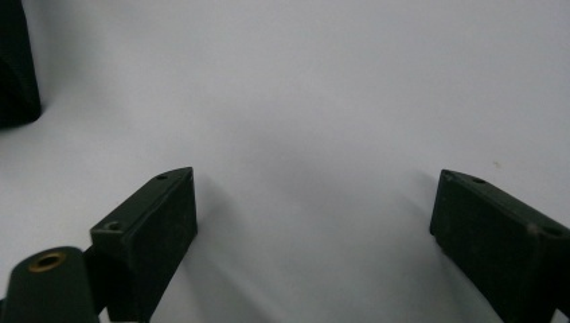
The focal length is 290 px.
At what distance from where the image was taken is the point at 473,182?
0.075 metres

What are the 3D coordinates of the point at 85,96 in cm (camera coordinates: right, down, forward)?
(-8.8, -2.9, 12.8)

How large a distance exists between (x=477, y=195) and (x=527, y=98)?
92mm

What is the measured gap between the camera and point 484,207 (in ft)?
0.218

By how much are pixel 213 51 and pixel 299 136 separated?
6.4 cm

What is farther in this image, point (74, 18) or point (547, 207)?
point (74, 18)

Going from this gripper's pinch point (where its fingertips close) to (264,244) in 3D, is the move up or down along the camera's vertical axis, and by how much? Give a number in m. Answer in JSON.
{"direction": "down", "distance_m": 0.021}

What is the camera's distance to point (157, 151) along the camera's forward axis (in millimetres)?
115

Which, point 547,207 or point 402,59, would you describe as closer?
point 547,207

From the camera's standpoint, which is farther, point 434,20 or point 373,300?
point 434,20

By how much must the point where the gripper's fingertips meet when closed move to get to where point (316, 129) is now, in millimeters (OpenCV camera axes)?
(4, -19, 7)

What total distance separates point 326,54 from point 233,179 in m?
0.077

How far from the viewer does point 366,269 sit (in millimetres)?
94

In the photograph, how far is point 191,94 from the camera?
12.8 cm

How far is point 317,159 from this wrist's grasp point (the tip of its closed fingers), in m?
0.008

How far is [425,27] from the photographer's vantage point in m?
0.150

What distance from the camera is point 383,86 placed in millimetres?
130

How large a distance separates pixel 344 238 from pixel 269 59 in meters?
0.089

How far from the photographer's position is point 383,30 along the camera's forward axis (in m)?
0.149

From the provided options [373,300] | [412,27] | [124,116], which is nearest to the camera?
[373,300]

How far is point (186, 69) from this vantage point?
0.445ft

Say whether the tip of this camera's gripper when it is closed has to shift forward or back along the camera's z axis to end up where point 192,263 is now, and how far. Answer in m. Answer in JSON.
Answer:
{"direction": "back", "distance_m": 0.018}

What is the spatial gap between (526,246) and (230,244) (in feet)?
0.255

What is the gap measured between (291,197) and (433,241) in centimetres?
5.1

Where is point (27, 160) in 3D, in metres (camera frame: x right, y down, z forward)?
(-0.100, 0.000, 0.113)

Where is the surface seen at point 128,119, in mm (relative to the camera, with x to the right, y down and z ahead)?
(-65, -18, 122)

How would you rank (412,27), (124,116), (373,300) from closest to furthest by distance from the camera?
(373,300)
(124,116)
(412,27)
